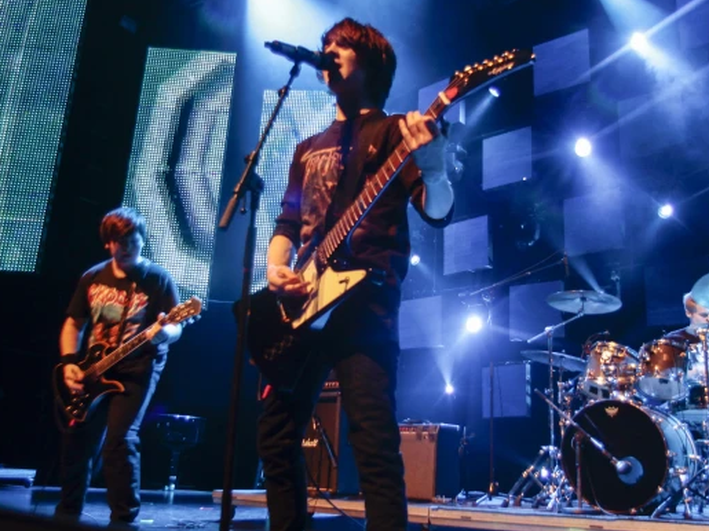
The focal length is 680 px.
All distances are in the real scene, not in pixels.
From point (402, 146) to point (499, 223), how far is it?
5.77 metres

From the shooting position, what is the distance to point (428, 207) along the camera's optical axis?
7.06ft

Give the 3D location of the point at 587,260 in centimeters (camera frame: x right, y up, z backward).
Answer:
(239, 5, -683)

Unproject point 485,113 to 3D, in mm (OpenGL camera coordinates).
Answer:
(1605, 1863, -8205)

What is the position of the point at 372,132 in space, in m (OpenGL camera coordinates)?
(0.06, 0.46, -2.35)

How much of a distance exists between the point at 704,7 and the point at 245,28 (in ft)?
18.2

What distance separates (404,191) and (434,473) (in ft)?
12.7

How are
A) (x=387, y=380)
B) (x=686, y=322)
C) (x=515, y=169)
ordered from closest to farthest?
(x=387, y=380)
(x=686, y=322)
(x=515, y=169)

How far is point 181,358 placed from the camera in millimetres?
8241

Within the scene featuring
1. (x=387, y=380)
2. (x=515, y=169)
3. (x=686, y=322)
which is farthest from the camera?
(x=515, y=169)

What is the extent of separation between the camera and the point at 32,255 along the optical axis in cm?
767

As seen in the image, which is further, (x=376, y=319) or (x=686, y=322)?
(x=686, y=322)

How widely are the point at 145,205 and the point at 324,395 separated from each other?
360 cm

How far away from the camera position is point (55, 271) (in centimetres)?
784

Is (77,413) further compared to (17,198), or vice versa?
(17,198)

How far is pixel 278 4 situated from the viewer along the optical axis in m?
9.03

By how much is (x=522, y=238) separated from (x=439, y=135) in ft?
18.4

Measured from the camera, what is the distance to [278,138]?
8.42m

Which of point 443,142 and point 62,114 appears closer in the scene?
point 443,142

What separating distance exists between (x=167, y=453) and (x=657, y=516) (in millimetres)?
5801

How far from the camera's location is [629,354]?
15.9 ft

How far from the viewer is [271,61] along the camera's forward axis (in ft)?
29.8

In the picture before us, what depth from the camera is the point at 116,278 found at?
12.8 feet
